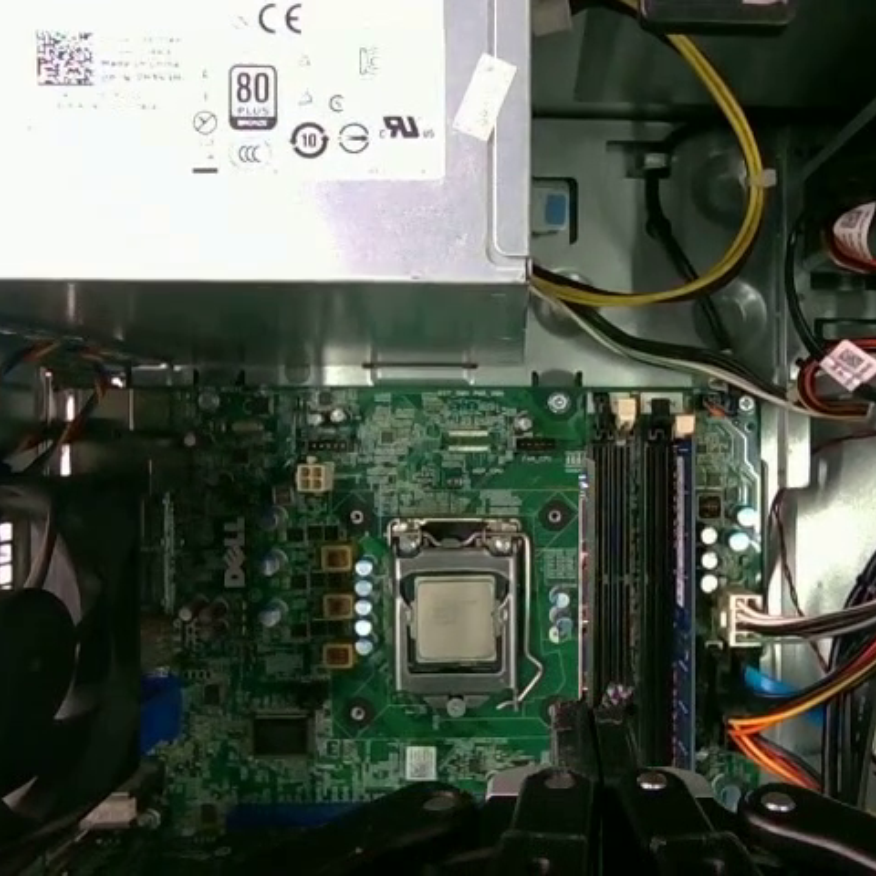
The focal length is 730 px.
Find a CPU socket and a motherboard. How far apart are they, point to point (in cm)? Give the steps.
CPU socket: pixel (462, 570), depth ≈ 27.2 cm
Motherboard: pixel (406, 570), depth ≈ 27.1 cm
Offset across the image ≈ 2.1 cm
Depth offset = 27.2 − 27.1 = 0.1 cm
Distance = √(offset across the image² + depth offset²) = √(2.1² + 0.1²) = 2.1 cm
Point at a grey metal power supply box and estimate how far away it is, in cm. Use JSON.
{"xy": [230, 181], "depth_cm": 13.3}
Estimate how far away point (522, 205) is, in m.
0.135
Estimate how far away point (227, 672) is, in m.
0.274
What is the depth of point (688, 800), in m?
0.102
